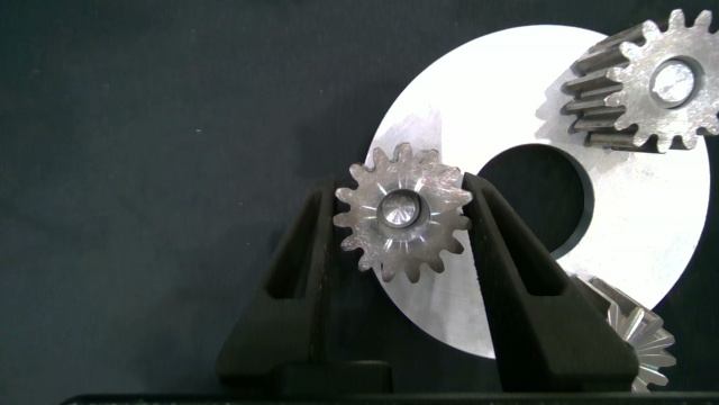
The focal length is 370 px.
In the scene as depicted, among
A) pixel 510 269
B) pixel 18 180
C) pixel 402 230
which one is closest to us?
pixel 510 269

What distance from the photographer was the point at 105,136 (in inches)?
6.33

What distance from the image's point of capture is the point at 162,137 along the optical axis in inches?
6.26

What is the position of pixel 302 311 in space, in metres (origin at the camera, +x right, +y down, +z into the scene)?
(-0.012, 0.022, 0.074)

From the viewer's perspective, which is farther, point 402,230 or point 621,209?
point 621,209

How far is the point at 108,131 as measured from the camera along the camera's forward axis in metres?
0.160

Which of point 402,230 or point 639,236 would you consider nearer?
point 402,230

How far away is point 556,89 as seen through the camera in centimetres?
13.9

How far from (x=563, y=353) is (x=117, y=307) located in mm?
193

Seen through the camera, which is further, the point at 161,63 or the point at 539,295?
the point at 161,63

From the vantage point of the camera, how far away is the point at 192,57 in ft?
0.499

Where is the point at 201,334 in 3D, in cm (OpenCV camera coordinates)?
(-7.9, 6.4, 17.6)

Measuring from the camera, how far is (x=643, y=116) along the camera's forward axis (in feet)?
0.375

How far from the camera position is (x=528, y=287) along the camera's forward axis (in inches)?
3.52

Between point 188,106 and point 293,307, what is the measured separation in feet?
0.393

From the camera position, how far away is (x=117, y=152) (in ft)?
0.530

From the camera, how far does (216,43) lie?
0.150m

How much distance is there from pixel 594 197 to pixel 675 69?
0.052m

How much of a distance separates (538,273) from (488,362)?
0.101 m

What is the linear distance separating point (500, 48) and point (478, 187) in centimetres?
6.1

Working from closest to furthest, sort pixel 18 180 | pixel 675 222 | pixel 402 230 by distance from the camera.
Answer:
pixel 402 230
pixel 675 222
pixel 18 180

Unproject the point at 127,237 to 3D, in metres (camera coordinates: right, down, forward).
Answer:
(-0.111, 0.016, 0.169)

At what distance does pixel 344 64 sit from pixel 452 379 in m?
0.149
